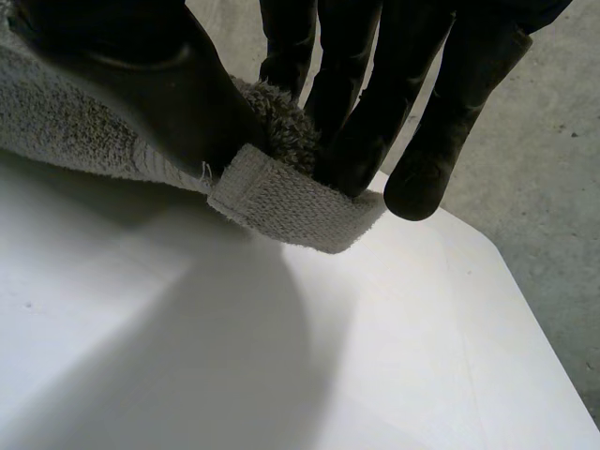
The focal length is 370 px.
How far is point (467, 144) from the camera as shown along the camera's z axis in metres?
0.627

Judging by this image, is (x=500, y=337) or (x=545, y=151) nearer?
(x=500, y=337)

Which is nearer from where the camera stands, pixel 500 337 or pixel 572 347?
pixel 500 337

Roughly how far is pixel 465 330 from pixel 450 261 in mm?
144

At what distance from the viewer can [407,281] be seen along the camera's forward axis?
1.061ft

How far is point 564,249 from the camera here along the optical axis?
2.102ft

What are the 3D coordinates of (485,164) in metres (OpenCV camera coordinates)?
(0.323, -0.098, 0.630)

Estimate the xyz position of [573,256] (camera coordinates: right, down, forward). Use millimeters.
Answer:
(484, 60, 640)

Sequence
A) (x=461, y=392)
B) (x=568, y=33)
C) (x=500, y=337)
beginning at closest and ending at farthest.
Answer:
1. (x=461, y=392)
2. (x=500, y=337)
3. (x=568, y=33)

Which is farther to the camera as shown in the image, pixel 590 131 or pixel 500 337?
pixel 590 131

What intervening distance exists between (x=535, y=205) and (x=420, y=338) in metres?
0.505

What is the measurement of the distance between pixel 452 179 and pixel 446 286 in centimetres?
34.5

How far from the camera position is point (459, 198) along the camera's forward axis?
66.0 centimetres

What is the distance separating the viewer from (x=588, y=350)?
69.2 centimetres

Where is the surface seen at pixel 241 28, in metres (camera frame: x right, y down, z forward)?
(-0.100, -0.349, 0.662)

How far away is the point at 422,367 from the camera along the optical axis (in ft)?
0.764

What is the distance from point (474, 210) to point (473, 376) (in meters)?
0.467

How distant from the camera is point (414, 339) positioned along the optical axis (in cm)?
25.4

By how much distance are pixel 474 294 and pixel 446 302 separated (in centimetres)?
7.4

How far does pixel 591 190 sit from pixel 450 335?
49.9cm

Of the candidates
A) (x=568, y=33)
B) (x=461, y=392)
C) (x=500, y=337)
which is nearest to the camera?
(x=461, y=392)

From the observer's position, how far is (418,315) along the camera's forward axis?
28.5 cm

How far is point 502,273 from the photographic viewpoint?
0.520 meters
